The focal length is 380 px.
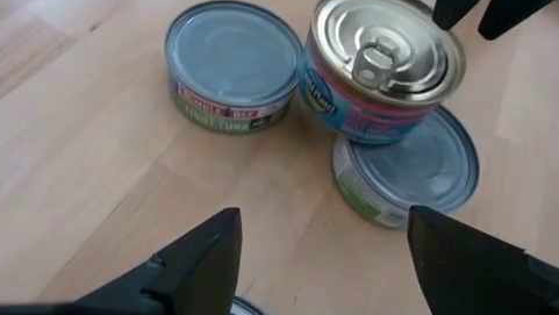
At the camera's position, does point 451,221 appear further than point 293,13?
No

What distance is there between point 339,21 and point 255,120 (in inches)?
2.89

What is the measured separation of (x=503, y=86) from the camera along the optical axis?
31.7 cm

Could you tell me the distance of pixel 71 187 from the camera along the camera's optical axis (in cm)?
20.1

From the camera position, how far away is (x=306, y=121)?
254 mm

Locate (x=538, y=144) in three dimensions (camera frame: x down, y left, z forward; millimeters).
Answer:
(-10, -204, 291)

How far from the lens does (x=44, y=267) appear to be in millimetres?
180

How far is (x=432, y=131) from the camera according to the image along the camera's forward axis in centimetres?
23.3

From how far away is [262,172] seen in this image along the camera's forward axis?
0.228m

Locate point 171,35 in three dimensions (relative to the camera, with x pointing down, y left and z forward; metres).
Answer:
(-0.072, 0.064, 0.223)

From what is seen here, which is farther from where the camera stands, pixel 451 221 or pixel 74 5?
pixel 74 5

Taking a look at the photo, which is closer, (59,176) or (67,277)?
(67,277)

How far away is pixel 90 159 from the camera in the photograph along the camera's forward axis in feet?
0.690

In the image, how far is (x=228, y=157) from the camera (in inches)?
8.99

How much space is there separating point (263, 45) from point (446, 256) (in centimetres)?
18.7

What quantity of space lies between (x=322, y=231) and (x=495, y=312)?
0.500 ft

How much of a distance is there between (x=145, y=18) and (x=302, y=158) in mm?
151
